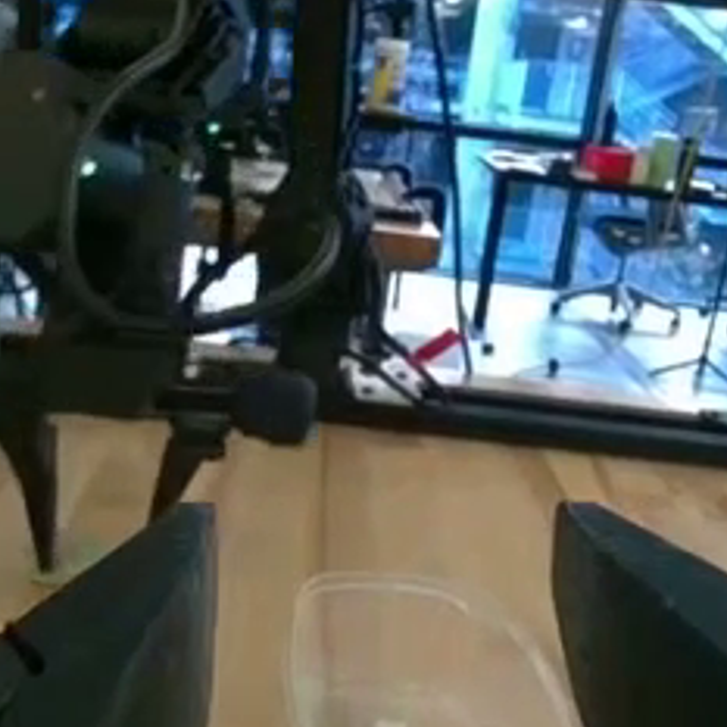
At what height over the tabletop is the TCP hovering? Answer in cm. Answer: 20.7
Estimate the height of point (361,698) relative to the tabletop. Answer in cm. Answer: 0.0
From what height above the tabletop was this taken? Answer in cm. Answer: 25.8
